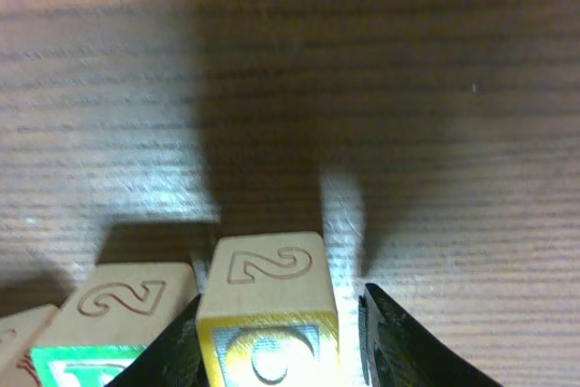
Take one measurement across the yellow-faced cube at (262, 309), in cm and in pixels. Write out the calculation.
Real size ≈ 2.9 cm
Opposite edges: (199, 311), (335, 308)
Apparent size = √((335 − 199)² + (311 − 308)²) = 136 px
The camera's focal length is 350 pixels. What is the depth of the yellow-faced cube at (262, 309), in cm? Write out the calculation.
Depth = focal length × real size / apparent size = 350 × 2.9 / 136 = 7.5 cm
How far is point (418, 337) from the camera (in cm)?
6.5
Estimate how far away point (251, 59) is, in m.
0.08
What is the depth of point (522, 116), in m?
0.08
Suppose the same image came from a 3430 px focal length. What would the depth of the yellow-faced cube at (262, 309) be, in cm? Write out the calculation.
Depth = focal length × real size / apparent size = 3430 × 2.9 / 136 = 73.1 cm
